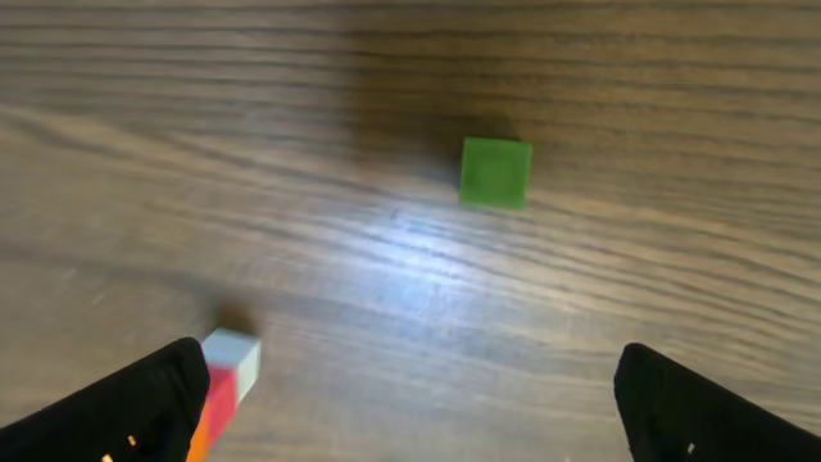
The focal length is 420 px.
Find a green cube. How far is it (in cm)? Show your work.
Position in the image: (495, 172)
Edge pixels: (461, 169), (529, 176)
Size in pixels = sqrt((529 - 461)^2 + (176 - 169)^2) = 68 px
Actual size: about 2.7 cm
Depth = focal length * actual size / size in pixels = 420 * 2.7 / 68 = 16.7 cm
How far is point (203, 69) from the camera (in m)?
0.194
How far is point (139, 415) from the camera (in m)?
0.076
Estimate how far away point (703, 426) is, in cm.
7.0
